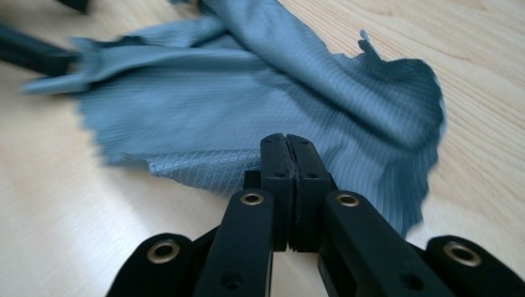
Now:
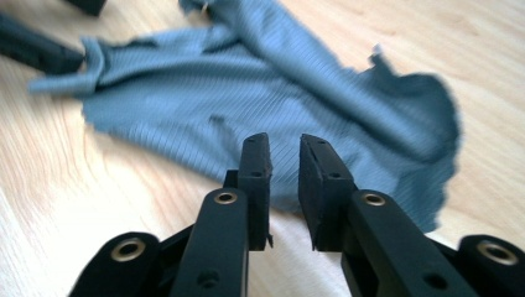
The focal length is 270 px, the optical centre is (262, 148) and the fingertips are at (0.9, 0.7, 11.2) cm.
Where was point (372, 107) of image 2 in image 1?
[357, 95]
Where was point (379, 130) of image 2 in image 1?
[365, 119]
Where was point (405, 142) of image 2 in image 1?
[391, 131]
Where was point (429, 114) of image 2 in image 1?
[416, 100]
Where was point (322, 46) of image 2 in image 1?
[308, 33]
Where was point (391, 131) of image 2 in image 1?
[377, 120]
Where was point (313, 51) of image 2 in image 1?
[299, 39]
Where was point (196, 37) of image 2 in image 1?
[183, 30]
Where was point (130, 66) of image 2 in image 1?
[121, 62]
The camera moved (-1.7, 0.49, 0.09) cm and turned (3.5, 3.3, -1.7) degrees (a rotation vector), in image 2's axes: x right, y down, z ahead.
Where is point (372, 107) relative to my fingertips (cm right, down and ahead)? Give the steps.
In image 1: (357, 95)
Lens distortion: small
With the camera's turn undone = (357, 95) rotated by (-3.5, -3.3, 1.7) degrees = (340, 115)
Shift in x = 340 − 372 = -32 px
Pixels from centre = 340 − 262 = 78 px
Depth = (focal length × move right − pixels from centre × move ahead) ÷ shift = (270 × (-1.7) − 78 × 0.09) ÷ (-32) = (-459 − 7.02) ÷ (-32) = -466.02 ÷ (-32) = 14.6 cm
Right of the camera = (x − centre x) × depth ÷ focal length = (372 − 262) × 14.6 ÷ 270 = 5.9 cm
Down from the camera = (y − centre y) × depth ÷ focal length = (107 − 148) × 14.6 ÷ 270 = -2.2 cm
From the fingertips = (right, down, depth) − fingertips = (5.9, -2.2, 14.6) − (0.9, 0.7, 11.2) = (5.0, -2.9, 3.4) cm
Is that point where the fingertips would close? no
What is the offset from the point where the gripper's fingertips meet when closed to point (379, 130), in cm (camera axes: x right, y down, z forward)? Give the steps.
In image 1: (365, 119)
Lens distortion: small
With the camera's turn undone = (365, 119) rotated by (-3.5, -3.3, 1.7) degrees = (348, 139)
Shift in x = 348 − 379 = -31 px
Pixels from centre = 348 − 262 = 86 px
Depth = (focal length × move right − pixels from centre × move ahead) ÷ shift = (270 × (-1.7) − 86 × 0.09) ÷ (-31) = (-459 − 7.74) ÷ (-31) = -466.74 ÷ (-31) = 15.1 cm
Right of the camera = (x − centre x) × depth ÷ focal length = (379 − 262) × 15.1 ÷ 270 = 6.5 cm
Down from the camera = (y − centre y) × depth ÷ focal length = (130 − 148) × 15.1 ÷ 270 = -1.0 cm
From the fingertips = (right, down, depth) − fingertips = (6.5, -1.0, 15.1) − (0.9, 0.7, 11.2) = (5.6, -1.7, 3.9) cm
Is that point where the fingertips would close? no
